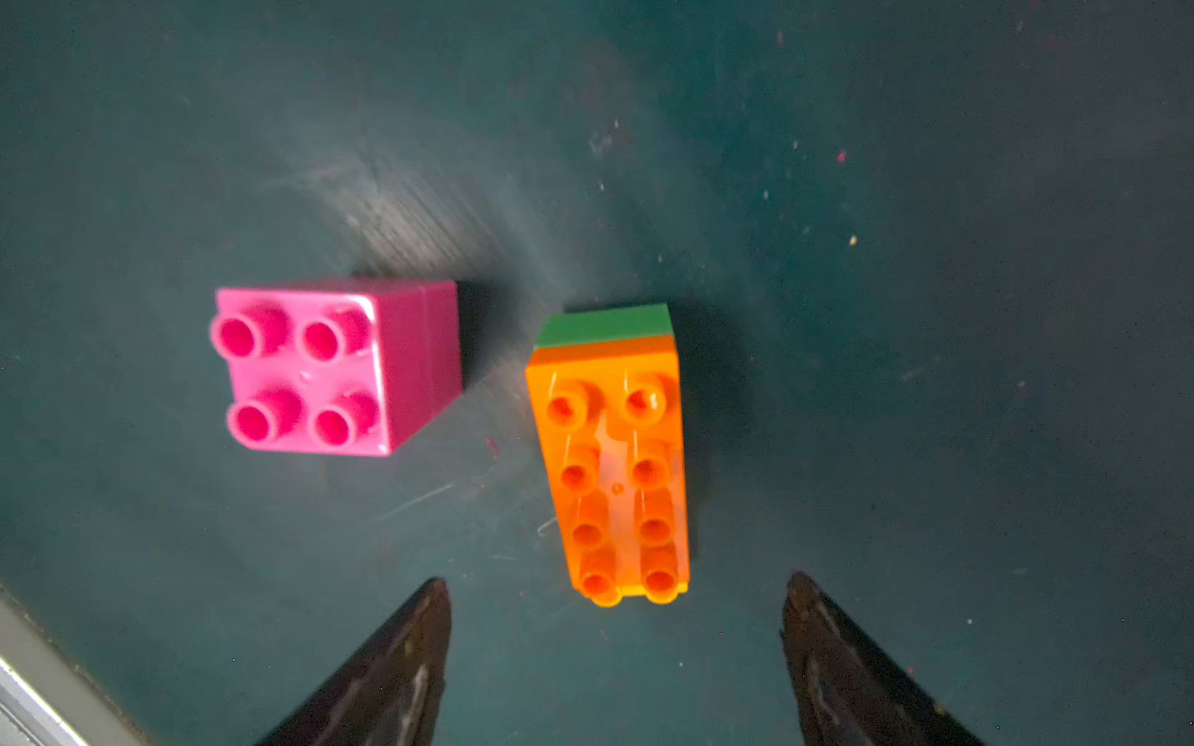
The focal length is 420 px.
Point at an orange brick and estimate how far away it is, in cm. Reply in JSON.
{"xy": [607, 386], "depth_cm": 9.3}
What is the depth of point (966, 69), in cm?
10.6
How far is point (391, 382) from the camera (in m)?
0.089
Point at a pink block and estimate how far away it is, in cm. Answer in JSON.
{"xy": [342, 353], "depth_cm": 8.0}
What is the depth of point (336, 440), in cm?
8.6
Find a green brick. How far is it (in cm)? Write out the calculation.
Pixel: (636, 322)
Edges: (541, 332), (669, 319)
Span in pixels = √((669 − 541)² + (332 − 319)²) = 129 px
Real span ≈ 3.3 cm
Distance from the camera = focal length × real span ÷ span in pixels = 420 × 3.3 ÷ 129 = 10.7 cm
